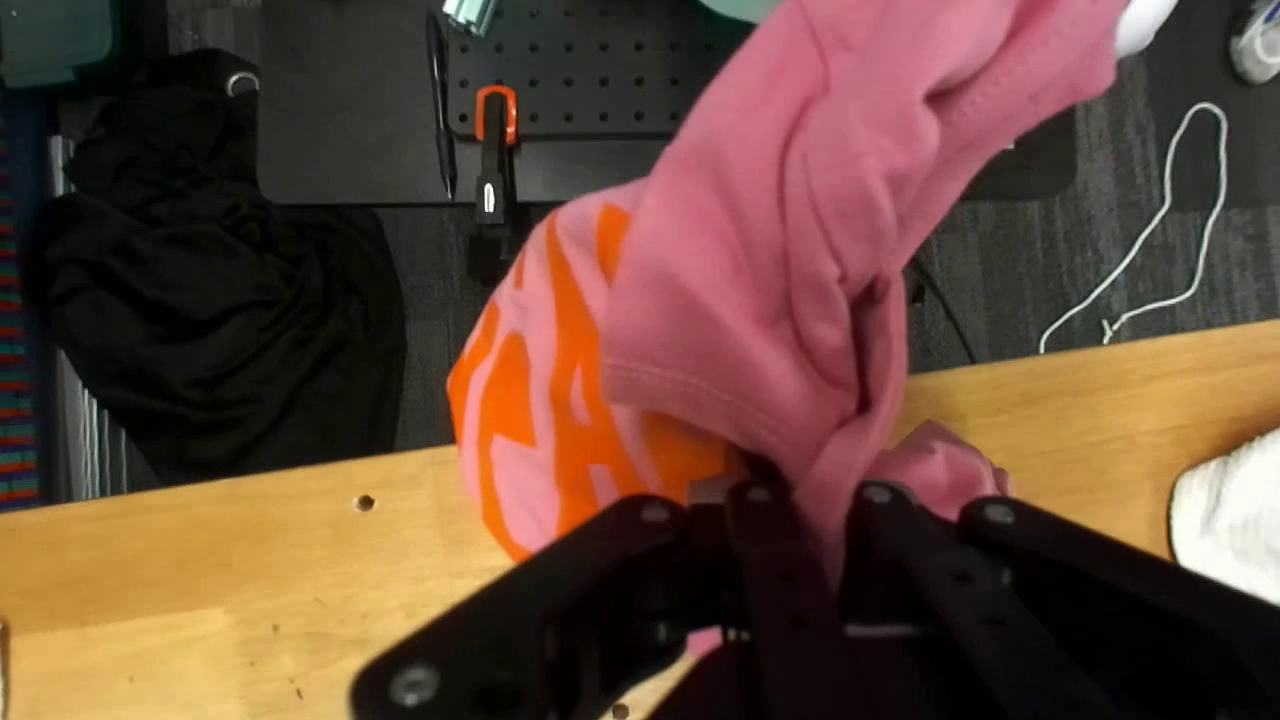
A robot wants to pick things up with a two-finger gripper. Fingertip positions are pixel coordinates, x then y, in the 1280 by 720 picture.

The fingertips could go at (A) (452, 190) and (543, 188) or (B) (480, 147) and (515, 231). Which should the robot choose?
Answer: A

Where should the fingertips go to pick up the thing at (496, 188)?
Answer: [[473, 160], [524, 159]]

